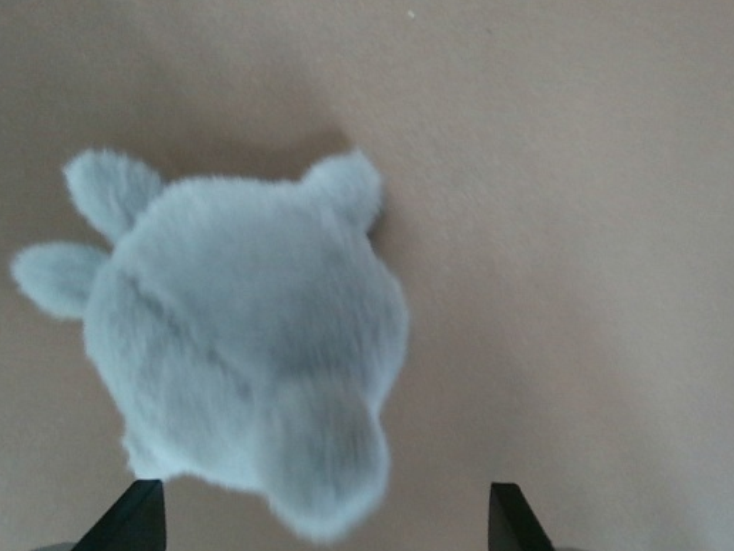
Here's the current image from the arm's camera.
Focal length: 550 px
**If you measured from the camera, would the grey plush toy at <245, 349> or the spot at pixel <40, 350> be closer?**
The grey plush toy at <245, 349>

**Of the spot at pixel <330, 229> and the spot at pixel <50, 537>, which lies nearer to the camera?**
The spot at pixel <330, 229>

**Hey, which is nearer the camera, the spot at pixel <683, 479> or the spot at pixel <504, 181>?**
The spot at pixel <504, 181>

**Less than 3 inches from the camera: is that where the spot at pixel <205, 473> is?**
No

**What's the depth of the spot at pixel <717, 464> in this frame?**
10.0 inches

**Please estimate how far the spot at pixel <504, 181> lies from the spot at pixel <40, 350>.**
6.8 inches

**Checking: how far is the spot at pixel <205, 473> from the grey plush toy at <245, 349>?**
1.7 inches

